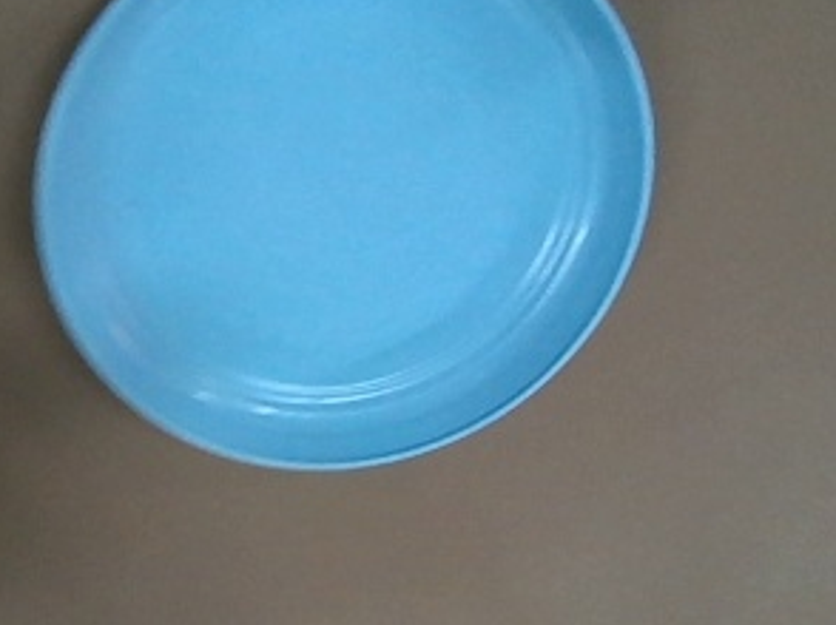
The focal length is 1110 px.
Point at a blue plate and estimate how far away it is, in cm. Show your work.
Location: (348, 163)
Edge pixels: (38, 176), (649, 176)
Apparent size = 649 - 38 = 611 px
Real size ≈ 19.9 cm
Distance from the camera = focal length · real size / apparent size = 1110 · 19.9 / 611 = 36.2 cm
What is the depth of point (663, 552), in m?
0.485
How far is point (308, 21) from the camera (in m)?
0.336
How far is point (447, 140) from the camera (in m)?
0.362
